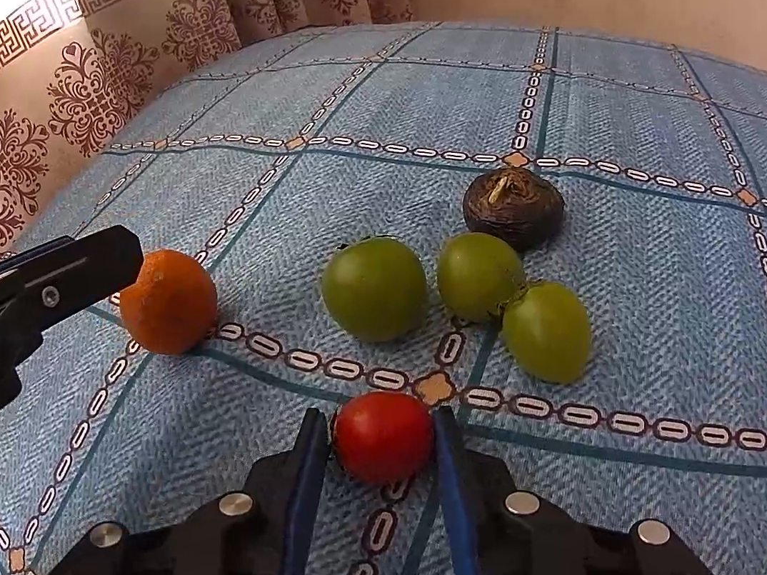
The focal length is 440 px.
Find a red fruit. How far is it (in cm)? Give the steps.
Position in the image: (381, 435)
Opposite edges: (382, 391), (382, 484)
Apparent size = 484 - 391 = 93 px
Actual size ≈ 2.5 cm
Distance = focal length × actual size / apparent size = 440 × 2.5 / 93 = 11.8 cm
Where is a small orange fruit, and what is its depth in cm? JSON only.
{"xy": [170, 303], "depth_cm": 14.2}
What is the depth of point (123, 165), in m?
0.281
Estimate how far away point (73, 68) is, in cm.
30.3
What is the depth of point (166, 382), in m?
0.152
